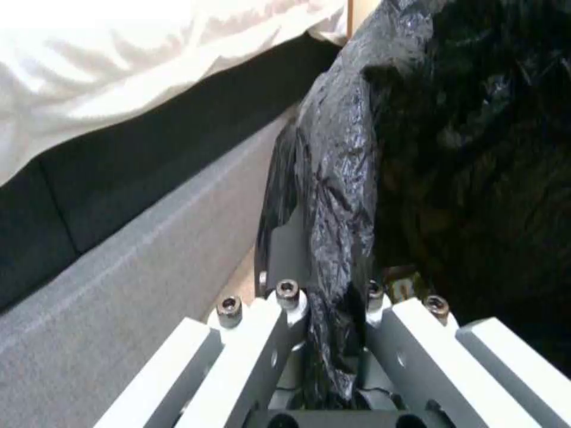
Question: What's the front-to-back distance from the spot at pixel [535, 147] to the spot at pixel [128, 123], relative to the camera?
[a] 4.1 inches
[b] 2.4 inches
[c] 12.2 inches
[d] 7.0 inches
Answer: [d]

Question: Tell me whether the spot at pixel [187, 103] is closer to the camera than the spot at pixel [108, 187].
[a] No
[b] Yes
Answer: [a]

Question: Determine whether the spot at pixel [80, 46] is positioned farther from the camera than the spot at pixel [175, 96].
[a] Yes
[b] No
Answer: [b]

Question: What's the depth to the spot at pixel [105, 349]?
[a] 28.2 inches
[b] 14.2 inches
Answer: [b]

